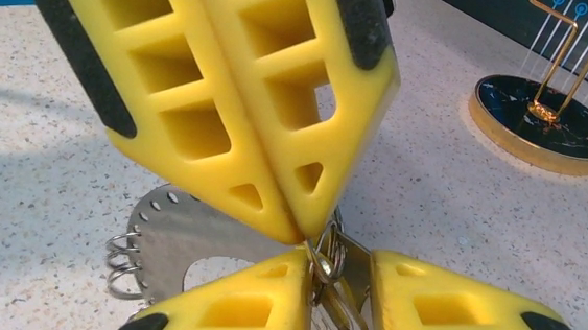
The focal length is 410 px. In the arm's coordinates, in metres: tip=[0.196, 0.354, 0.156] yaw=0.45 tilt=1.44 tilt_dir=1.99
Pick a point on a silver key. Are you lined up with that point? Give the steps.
Silver key: pixel (350, 308)
Going straight down, the gripper lands at: (338, 279)
Offset right in the image ≈ 0.004 m
Offset up in the image ≈ -0.003 m
Image right, in the arm's axes = (cos(yaw), sin(yaw)) = (cos(0.45), sin(0.45)) = (0.900, 0.435)
Image up, in the arm's axes = (-sin(yaw), cos(yaw)) = (-0.435, 0.900)
Move = offset right * image right + offset up * image up = 0.004 * (0.900, 0.435) + (-0.003) * (-0.435, 0.900) = (0.005, -0.001) m
New position = tip + move = (0.196, 0.354) + (0.005, -0.001) = (0.201, 0.353) m
Distance to move = sqrt(0.005^2 + (-0.001)^2) = 0.005 m
Lined up (within 0.02 m)? 0.005 < 0.02, so yes
